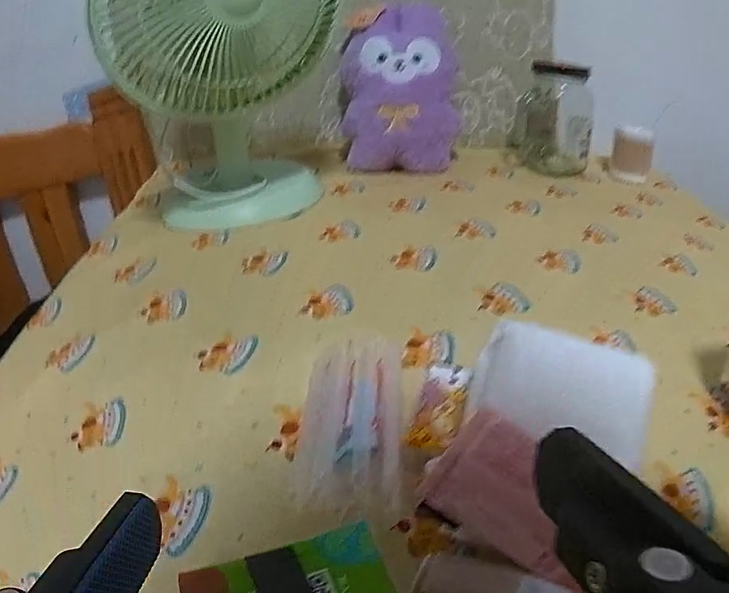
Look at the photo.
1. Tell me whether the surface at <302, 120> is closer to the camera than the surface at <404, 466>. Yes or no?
no
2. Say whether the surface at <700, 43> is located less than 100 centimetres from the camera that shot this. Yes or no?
yes
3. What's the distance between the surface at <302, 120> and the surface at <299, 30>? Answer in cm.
about 26.6 centimetres
